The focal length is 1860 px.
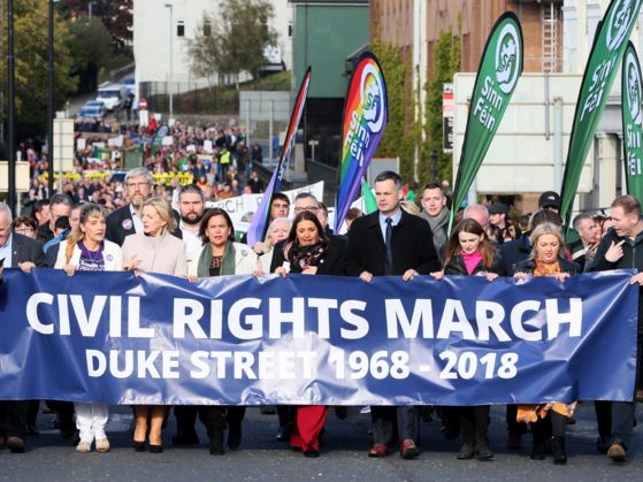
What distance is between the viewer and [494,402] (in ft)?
42.6

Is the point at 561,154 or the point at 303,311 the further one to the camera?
the point at 561,154

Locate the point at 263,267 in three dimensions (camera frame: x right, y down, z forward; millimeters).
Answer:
(-448, 206, 14458)

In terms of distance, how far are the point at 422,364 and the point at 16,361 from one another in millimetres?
2892

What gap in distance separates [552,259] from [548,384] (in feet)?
2.91

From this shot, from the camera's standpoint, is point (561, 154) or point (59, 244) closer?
point (59, 244)

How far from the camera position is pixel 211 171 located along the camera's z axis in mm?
77652

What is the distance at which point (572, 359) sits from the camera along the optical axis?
1306 centimetres

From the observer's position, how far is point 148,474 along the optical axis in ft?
39.8

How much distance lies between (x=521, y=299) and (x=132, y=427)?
3352mm

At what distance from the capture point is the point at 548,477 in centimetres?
1213

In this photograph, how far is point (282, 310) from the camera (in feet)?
43.3

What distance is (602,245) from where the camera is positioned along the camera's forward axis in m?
13.3

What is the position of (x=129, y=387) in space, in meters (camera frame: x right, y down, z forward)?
(-1.36, 1.03, 13.11)

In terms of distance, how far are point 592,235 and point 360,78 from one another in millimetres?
3230

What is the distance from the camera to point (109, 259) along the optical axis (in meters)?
13.3

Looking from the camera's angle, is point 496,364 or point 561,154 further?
point 561,154

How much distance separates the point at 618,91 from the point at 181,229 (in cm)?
2754

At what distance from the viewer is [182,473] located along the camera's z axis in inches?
480

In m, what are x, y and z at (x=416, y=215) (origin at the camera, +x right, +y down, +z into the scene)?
(0.72, -0.19, 14.01)

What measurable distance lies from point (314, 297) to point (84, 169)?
2513 inches
